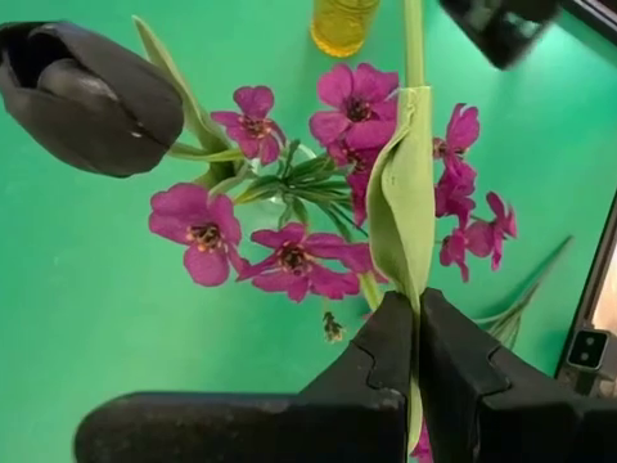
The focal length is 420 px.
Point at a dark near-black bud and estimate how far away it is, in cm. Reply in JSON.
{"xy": [85, 95], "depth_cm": 9.1}
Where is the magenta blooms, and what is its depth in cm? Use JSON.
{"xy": [283, 251], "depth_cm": 13.2}
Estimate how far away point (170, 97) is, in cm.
11.4
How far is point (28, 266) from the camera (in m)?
0.347
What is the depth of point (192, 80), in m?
0.412
